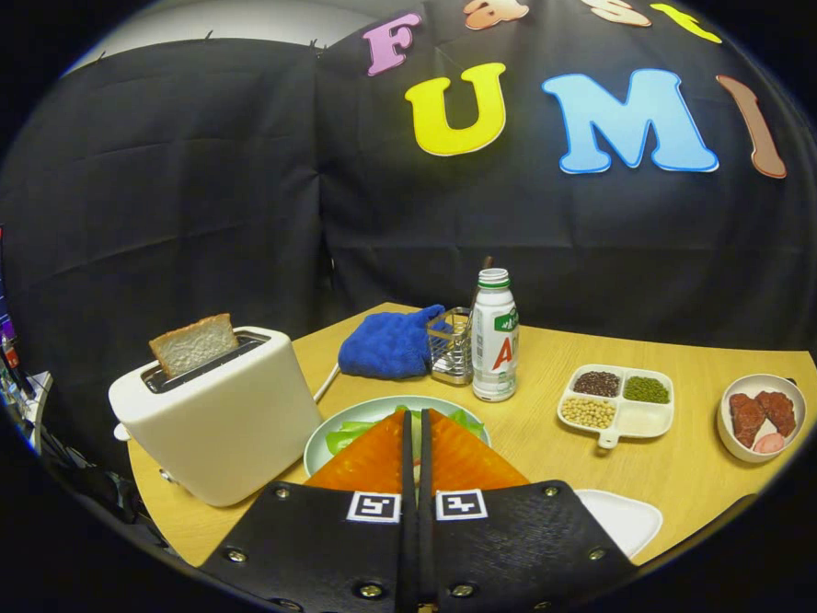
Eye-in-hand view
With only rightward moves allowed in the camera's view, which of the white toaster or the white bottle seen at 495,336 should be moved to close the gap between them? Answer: The white toaster
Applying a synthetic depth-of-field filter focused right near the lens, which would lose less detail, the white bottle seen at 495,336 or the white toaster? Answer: The white toaster
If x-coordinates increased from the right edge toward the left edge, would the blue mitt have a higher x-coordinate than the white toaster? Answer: No
